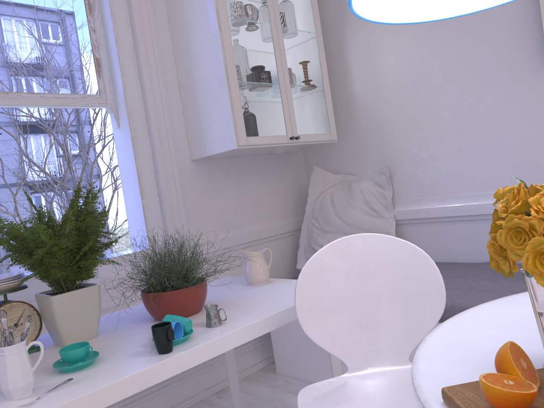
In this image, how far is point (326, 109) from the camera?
281cm

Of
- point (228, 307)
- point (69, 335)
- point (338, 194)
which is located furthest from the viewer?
point (338, 194)

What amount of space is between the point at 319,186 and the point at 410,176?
572 millimetres

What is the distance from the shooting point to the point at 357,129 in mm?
2913

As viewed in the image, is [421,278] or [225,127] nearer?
[421,278]

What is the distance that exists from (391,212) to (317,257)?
58.7 inches

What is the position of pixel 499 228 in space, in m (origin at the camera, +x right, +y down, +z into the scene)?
(0.42, 0.04, 0.86)

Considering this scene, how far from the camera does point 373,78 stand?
9.15ft

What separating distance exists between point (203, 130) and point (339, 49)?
107cm

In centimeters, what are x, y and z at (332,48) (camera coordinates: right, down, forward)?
(38, -98, 296)

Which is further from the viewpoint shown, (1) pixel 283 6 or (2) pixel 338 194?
(2) pixel 338 194

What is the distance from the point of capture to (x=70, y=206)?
1.53 m

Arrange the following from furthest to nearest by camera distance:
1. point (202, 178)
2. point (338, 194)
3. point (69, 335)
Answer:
1. point (338, 194)
2. point (202, 178)
3. point (69, 335)

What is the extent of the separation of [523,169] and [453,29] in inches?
31.3

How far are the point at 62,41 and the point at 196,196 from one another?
1004 millimetres

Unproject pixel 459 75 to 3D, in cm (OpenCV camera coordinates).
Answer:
(97, -66, 244)

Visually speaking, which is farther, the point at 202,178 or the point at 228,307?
the point at 202,178

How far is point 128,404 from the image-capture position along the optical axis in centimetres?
220

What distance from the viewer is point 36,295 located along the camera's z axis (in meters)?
1.54

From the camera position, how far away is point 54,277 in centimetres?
149

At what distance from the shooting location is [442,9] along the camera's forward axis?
1.29 m

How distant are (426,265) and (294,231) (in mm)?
1729

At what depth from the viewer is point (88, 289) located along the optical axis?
5.03 feet
